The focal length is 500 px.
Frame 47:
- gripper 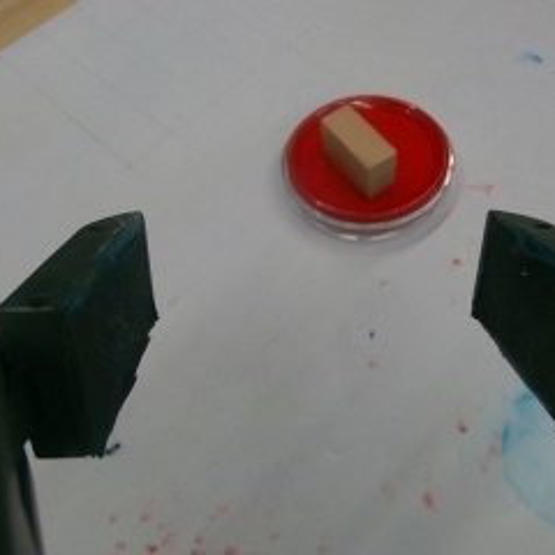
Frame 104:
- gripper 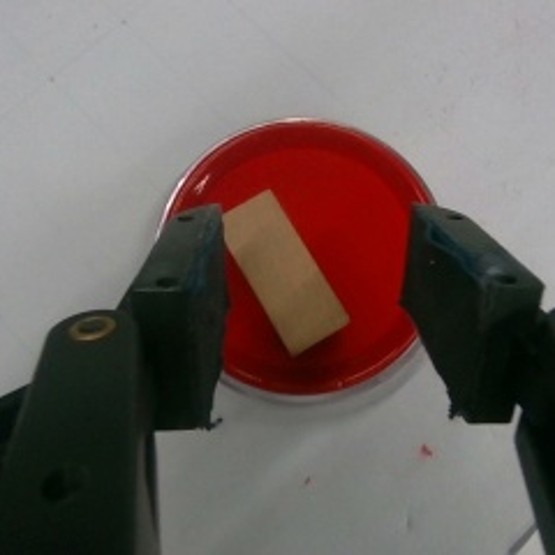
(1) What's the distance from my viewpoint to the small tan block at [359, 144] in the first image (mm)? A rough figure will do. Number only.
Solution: 209
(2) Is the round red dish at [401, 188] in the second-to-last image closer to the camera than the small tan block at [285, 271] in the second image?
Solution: No.
